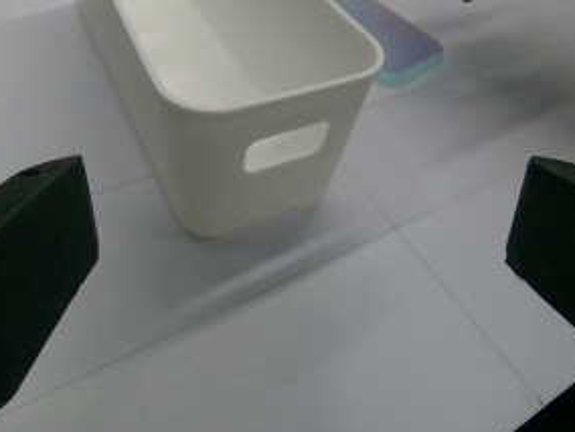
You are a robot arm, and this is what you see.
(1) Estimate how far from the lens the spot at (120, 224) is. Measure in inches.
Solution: Approximately 9.0 inches.
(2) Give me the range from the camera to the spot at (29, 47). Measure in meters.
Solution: About 0.304 meters.
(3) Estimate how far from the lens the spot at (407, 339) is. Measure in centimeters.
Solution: Its depth is about 21.2 centimeters.
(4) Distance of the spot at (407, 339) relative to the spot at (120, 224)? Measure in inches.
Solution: Straight line: 6.1 inches.
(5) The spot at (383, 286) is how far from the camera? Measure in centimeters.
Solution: 22.7 centimeters, roughly.
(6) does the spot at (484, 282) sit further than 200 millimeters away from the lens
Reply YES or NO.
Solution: YES
